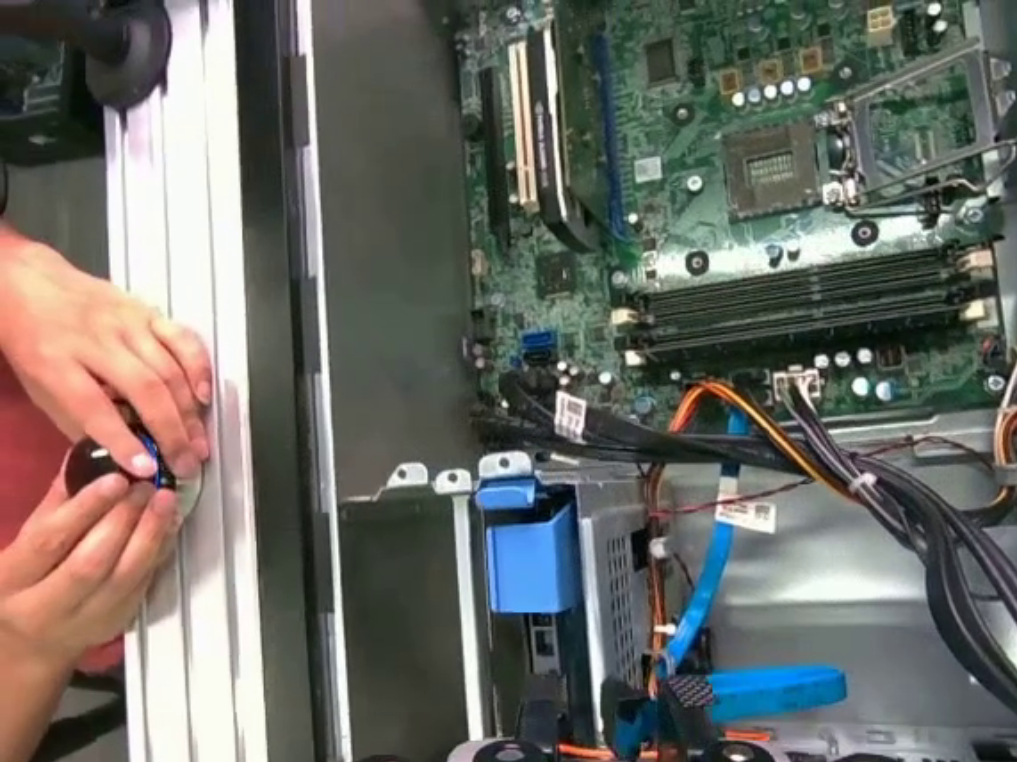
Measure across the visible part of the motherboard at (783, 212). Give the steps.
Physical span ≈ 25.4 cm
Edges: (471, 212), (1000, 212)
Apparent span = 1000 - 471 = 529 px
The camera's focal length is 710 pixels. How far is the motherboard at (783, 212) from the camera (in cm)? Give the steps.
Distance from the camera = focal length * physical span / apparent span = 710 * 25.4 / 529 = 34.1 cm
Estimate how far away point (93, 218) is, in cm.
172.1
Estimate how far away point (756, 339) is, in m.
0.30
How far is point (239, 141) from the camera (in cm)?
23.4
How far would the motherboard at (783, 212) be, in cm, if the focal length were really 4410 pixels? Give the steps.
Distance from the camera = focal length * physical span / apparent span = 4410 * 25.4 / 529 = 211.7 cm
